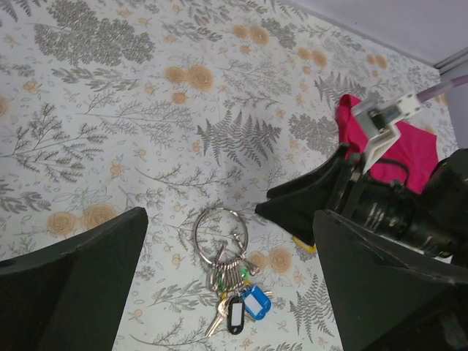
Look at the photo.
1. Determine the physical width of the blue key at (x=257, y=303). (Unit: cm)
4.4 cm
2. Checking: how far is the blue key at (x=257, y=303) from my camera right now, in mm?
397 mm
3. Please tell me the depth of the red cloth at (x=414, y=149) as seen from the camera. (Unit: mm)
632 mm
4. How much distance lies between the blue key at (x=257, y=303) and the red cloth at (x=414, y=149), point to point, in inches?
19.7 in
